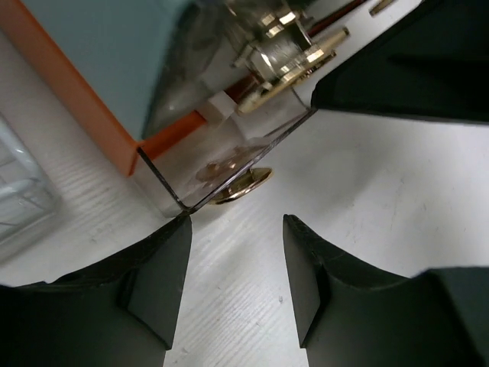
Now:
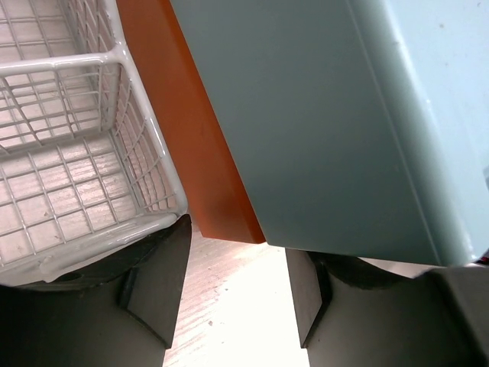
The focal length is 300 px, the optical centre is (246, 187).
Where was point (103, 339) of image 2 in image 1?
on the gripper
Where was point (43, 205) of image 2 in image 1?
out of view
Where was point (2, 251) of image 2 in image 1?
out of view
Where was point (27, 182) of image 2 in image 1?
out of view
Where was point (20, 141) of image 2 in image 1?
out of view
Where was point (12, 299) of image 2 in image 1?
on the gripper
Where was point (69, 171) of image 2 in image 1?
out of view
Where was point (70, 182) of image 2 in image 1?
out of view
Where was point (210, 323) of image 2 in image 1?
hidden
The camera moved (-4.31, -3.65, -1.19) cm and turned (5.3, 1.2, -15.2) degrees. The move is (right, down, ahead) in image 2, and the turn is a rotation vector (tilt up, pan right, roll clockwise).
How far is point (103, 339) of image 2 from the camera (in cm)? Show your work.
Same point in image 1: it moves with the camera, so can't triangulate
Depth by eye: about 6.4 cm
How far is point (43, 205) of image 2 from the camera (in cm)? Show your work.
Same point in image 1: out of view, so can't triangulate
Depth by eye: about 14.7 cm
